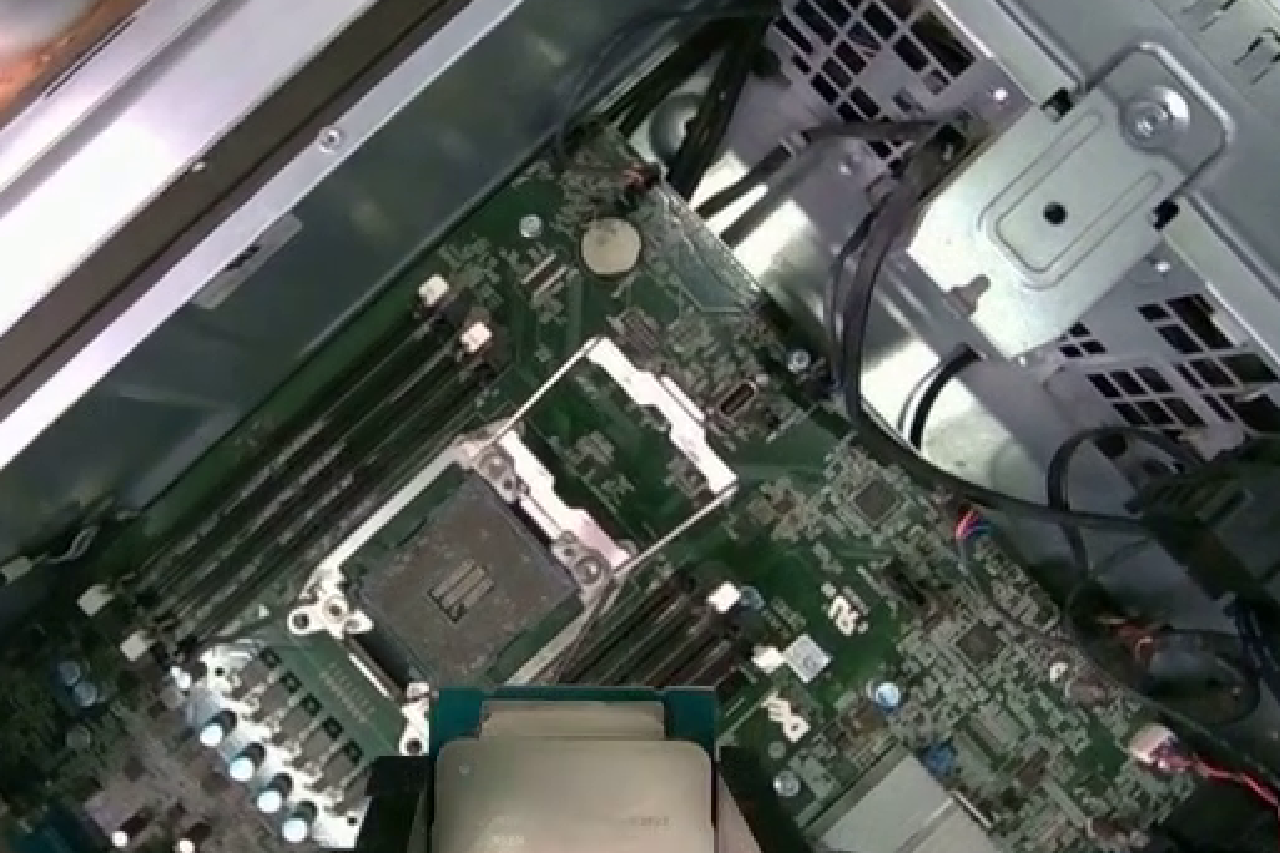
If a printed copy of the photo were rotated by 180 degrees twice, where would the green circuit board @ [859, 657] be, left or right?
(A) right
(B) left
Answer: (A)
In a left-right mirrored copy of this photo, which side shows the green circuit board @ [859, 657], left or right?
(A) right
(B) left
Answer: (B)
